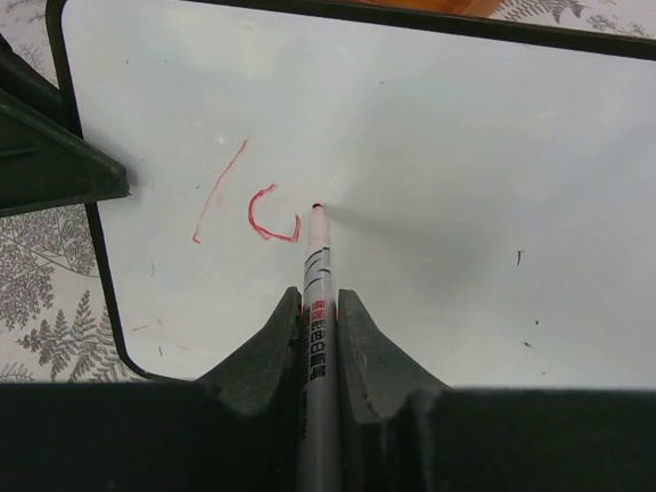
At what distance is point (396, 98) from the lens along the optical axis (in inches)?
6.85

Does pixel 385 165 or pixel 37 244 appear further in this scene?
pixel 37 244

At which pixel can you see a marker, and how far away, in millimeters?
(317, 293), 142 millimeters

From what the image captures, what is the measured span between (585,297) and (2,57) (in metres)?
0.262

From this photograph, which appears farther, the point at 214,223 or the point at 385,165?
the point at 214,223

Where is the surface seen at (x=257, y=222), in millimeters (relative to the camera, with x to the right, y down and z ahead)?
(-31, -10, 214)

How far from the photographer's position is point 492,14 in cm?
41.8

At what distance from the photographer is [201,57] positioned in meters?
0.178

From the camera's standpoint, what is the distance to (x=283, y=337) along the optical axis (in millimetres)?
104

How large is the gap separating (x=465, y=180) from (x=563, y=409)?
161mm

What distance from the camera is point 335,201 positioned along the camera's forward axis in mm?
202

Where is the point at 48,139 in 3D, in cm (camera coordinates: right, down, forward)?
(-10.8, -4.1, 18.8)

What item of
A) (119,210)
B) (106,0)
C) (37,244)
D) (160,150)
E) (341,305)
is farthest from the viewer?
(37,244)

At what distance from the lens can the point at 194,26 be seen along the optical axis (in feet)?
0.567

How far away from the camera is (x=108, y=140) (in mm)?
205

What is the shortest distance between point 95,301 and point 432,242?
0.240m

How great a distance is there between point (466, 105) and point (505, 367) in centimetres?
12.7

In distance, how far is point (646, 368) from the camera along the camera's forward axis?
216 mm
